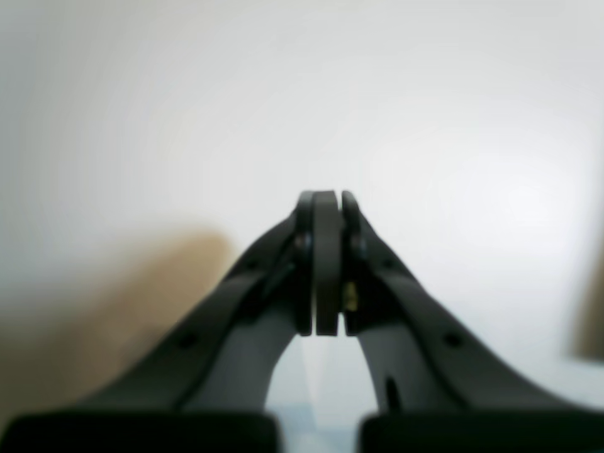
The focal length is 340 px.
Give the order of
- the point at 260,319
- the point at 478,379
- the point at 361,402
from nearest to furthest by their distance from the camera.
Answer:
the point at 478,379 < the point at 260,319 < the point at 361,402

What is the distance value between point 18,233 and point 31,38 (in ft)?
0.330

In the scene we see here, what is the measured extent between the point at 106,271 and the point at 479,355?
0.566 ft

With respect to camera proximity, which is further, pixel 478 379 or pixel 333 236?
pixel 333 236

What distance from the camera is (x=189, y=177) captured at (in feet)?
0.568

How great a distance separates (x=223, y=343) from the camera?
2.54 inches

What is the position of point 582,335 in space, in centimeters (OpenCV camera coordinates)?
(13.6, 5.2, 15.4)

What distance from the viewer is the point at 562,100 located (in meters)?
0.161

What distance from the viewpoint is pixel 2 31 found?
0.185 metres

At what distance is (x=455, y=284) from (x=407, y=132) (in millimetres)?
78

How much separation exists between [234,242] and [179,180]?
0.041m

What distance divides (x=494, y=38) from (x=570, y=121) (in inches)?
2.20

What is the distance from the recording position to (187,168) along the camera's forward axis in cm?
17.3

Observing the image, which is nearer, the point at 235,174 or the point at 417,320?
the point at 417,320

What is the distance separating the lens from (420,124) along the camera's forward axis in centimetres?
16.5

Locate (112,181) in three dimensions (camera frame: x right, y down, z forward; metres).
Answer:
(-0.094, -0.022, 0.176)

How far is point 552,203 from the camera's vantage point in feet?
0.523

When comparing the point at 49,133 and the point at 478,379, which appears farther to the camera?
the point at 49,133

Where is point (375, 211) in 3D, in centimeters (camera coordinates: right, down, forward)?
(3.6, -0.8, 16.5)

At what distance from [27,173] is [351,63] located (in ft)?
0.564

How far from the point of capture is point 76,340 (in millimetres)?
175

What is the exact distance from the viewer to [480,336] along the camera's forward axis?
159 mm

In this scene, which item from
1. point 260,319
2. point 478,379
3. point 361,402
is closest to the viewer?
point 478,379
